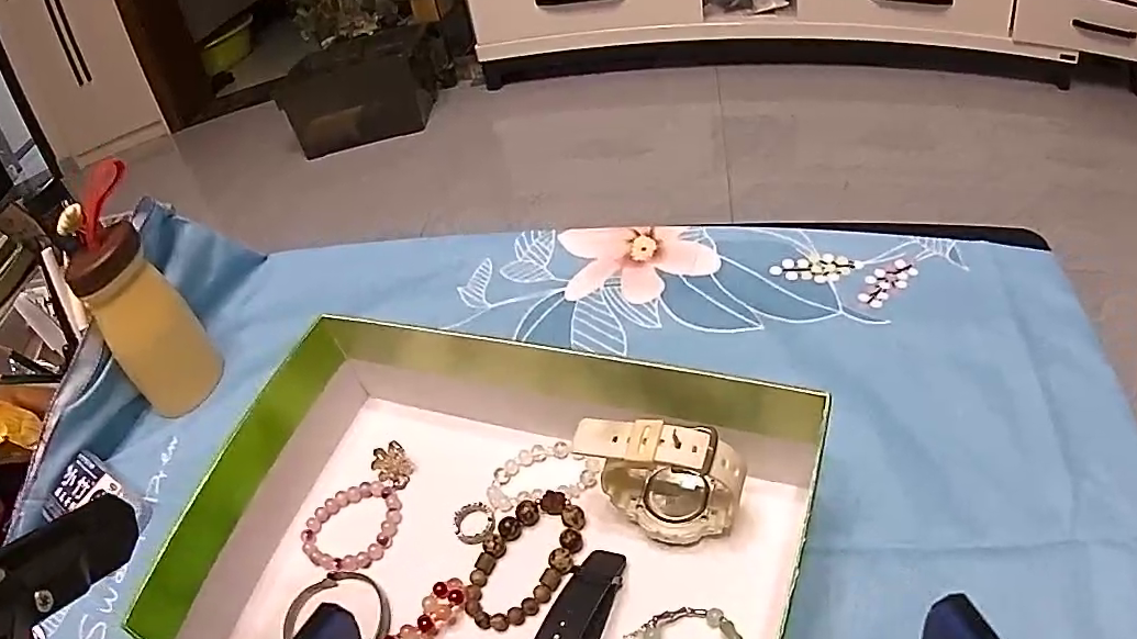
Is the cream watch at column 671, row 493 over 30 mm across?
Answer: Yes.
For the cream watch at column 671, row 493 to end up at the gold brooch at column 391, row 463, does it shift right or left?
Answer: left
